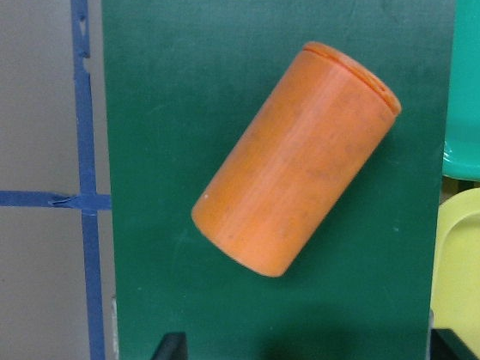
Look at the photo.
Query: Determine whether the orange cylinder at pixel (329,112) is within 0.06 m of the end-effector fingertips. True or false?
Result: false
